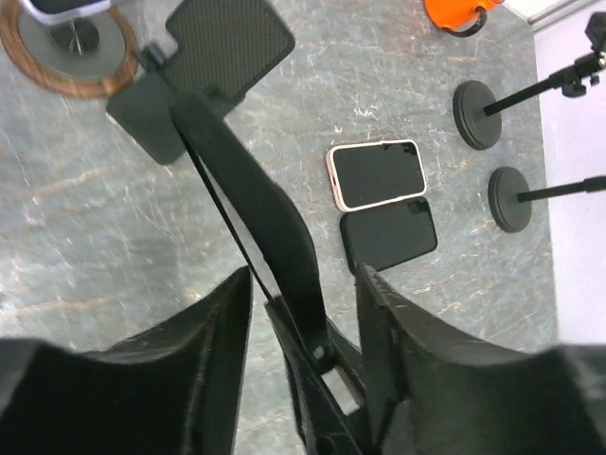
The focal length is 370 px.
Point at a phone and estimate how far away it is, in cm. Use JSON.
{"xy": [373, 174], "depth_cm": 44.8}
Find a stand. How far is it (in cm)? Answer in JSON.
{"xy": [509, 198], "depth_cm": 60.5}
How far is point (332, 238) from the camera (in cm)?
41.8
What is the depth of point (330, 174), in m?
0.419
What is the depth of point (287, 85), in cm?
40.6
